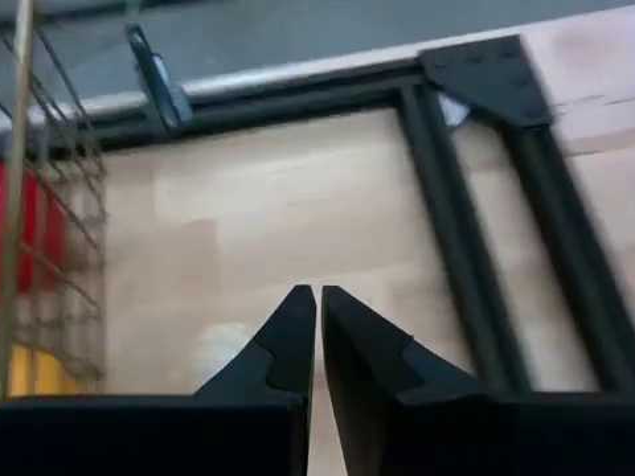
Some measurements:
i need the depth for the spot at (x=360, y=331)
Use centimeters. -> About 8.1 cm
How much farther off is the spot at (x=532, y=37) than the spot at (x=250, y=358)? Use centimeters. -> About 21.1 cm
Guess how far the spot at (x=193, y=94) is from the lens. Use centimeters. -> About 24.8 cm
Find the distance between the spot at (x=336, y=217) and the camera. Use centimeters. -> About 24.5 cm
